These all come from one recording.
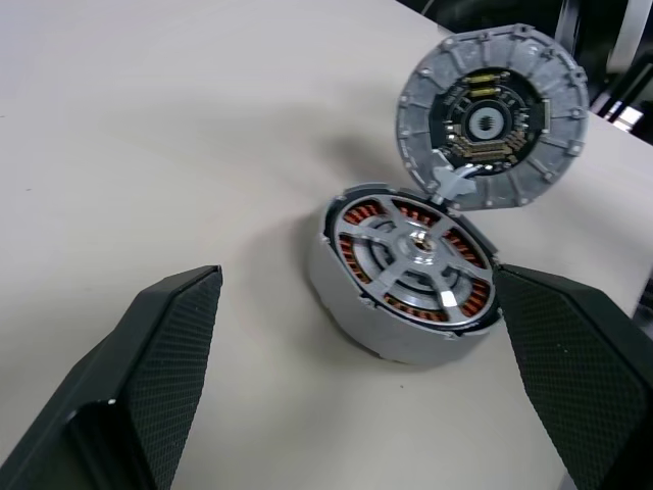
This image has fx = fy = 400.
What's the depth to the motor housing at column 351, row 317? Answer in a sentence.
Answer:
The motor housing at column 351, row 317 sits about 16.0 centimeters away.
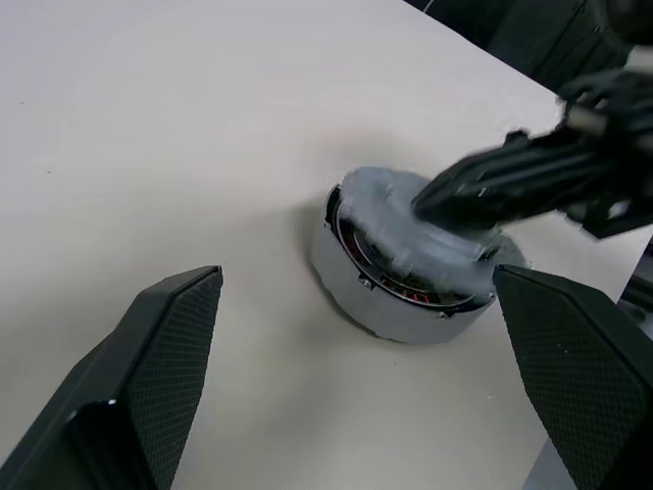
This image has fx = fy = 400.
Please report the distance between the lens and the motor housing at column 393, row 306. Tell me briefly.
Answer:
Roughly 16.4 centimeters.
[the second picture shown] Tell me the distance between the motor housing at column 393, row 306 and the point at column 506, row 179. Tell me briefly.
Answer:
6.5 centimeters or so.
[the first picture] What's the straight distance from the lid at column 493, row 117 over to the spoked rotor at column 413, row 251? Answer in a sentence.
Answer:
They're about 7.6 centimeters apart.
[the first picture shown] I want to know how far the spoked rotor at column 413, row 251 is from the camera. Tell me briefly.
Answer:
Around 17.9 centimeters.
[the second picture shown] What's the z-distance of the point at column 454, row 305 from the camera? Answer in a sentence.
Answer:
Its depth is about 16.7 centimeters.
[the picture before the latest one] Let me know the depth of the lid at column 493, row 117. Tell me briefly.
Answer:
Approximately 18.9 centimeters.
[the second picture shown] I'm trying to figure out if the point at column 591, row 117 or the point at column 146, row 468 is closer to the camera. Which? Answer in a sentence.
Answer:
The point at column 146, row 468 is in front.
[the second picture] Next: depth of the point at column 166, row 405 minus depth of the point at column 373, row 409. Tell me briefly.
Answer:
-8.8 centimeters, approximately.
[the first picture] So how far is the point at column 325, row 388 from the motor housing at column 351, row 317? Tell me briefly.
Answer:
Roughly 2.9 centimeters in a straight line.
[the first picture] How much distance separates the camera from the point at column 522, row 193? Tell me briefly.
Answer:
19.1 centimeters.
